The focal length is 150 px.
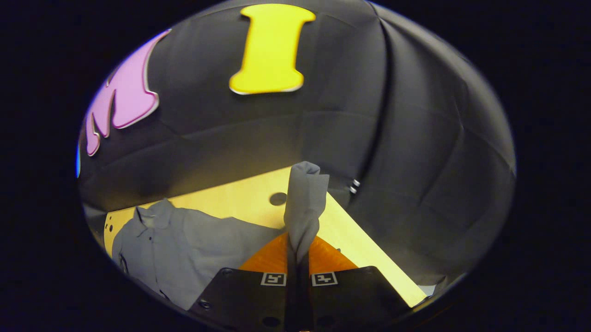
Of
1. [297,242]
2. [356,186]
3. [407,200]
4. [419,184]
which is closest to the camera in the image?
[297,242]

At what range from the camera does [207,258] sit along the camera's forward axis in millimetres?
236

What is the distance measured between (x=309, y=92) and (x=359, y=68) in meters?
0.218

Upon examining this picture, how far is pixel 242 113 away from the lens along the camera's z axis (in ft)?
1.059

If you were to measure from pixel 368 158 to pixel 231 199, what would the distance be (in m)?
0.560

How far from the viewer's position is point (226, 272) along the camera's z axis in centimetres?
6.3

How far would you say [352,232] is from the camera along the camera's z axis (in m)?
0.314

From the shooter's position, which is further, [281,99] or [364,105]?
[364,105]

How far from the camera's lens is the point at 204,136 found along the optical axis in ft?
1.032

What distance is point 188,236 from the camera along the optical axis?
0.267 meters

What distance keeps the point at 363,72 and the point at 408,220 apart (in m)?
0.691

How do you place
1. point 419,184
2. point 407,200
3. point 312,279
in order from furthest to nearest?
1. point 407,200
2. point 419,184
3. point 312,279

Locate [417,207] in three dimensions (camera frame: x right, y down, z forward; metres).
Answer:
(0.500, 0.177, 0.437)

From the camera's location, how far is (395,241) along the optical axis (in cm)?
52.7

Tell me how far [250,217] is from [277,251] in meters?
0.299

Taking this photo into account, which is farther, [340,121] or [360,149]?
[360,149]

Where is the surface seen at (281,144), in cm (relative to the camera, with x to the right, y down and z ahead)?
(-4.7, -9.3, 45.8)

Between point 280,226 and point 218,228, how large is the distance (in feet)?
0.537

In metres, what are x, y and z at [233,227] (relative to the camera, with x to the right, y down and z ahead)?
(-0.158, 0.166, 0.325)

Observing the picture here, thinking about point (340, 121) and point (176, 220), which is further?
point (340, 121)

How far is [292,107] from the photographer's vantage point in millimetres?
372

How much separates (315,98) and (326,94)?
0.128 feet

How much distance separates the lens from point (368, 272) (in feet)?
0.199
